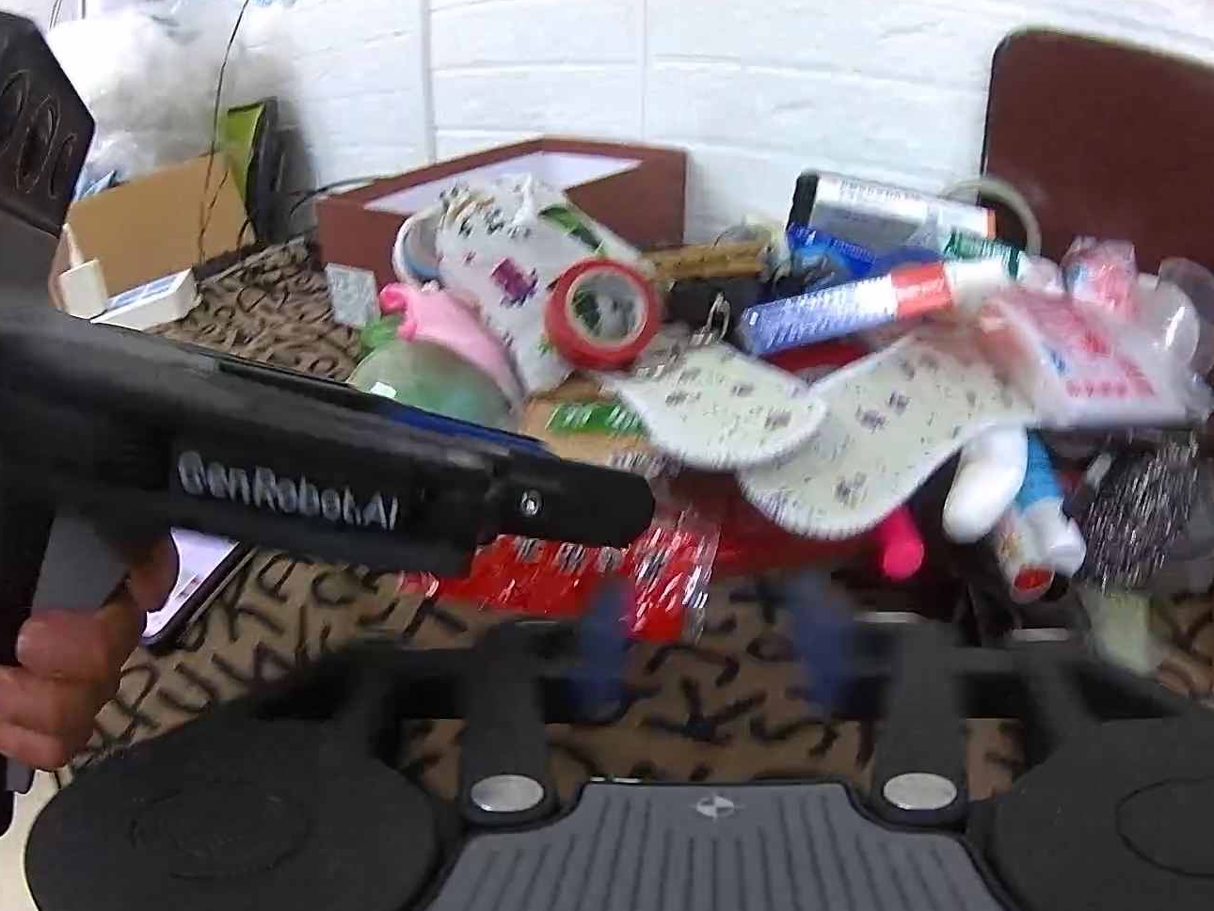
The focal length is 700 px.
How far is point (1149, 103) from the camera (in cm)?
38.7
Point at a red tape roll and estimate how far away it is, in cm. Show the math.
Location: (603, 304)
Edge pixels: (546, 314), (659, 314)
Size in pixels = 659 - 546 = 113 px
Real size: about 5.0 cm
Depth = focal length * real size / size in pixels = 700 * 5.0 / 113 = 31.0 cm
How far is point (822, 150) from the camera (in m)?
0.56
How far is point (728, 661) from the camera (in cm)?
27.7
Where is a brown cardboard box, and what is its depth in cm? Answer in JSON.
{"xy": [138, 228], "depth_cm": 70.3}
